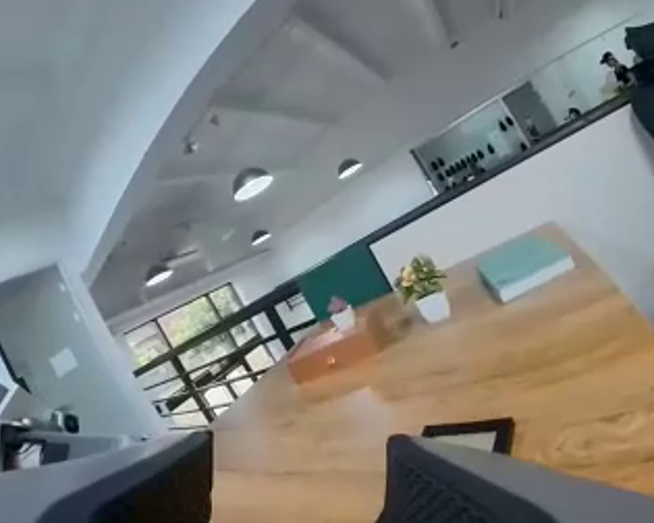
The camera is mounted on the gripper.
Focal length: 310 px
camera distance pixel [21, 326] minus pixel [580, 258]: 172 centimeters
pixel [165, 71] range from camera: 152 centimeters
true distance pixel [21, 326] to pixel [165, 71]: 284 centimeters
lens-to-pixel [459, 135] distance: 609 centimeters
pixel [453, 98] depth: 531 centimeters
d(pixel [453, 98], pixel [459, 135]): 96 centimeters
